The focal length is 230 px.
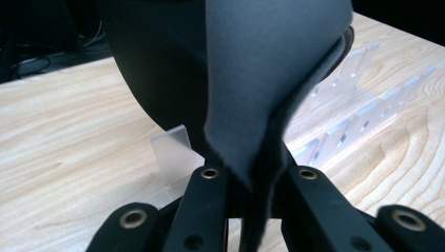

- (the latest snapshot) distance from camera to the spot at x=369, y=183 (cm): 22
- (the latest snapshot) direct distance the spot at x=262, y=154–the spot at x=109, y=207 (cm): 17
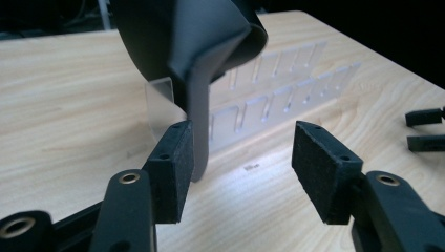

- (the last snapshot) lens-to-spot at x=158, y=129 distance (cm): 26
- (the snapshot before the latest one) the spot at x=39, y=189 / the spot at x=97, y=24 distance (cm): 169
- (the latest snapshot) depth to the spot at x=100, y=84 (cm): 30
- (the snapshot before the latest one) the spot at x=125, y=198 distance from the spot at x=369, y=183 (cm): 23
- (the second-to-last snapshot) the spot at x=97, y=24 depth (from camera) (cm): 155
